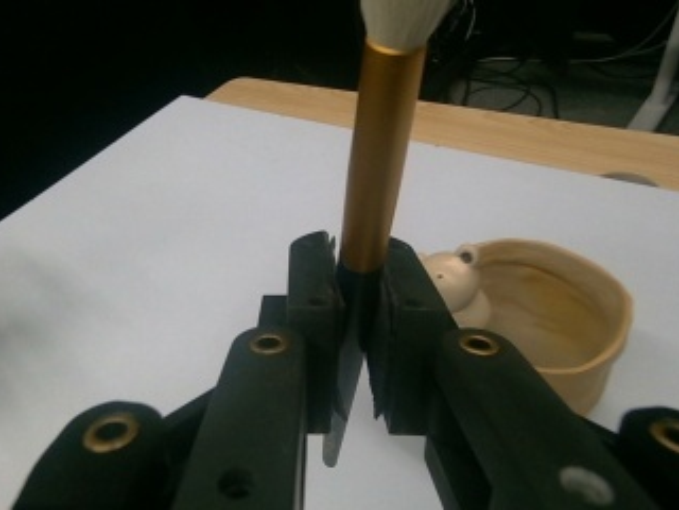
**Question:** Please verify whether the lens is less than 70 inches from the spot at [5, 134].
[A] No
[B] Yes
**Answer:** B

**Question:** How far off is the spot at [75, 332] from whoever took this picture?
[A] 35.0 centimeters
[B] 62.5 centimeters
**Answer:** A

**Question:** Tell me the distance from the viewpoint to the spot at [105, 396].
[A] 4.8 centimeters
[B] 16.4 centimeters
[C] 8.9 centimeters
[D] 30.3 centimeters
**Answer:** D

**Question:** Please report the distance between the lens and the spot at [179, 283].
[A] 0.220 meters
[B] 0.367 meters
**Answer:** B

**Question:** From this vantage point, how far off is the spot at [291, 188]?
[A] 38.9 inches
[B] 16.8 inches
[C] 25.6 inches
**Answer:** B

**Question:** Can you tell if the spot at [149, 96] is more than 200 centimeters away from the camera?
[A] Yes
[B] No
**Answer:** B

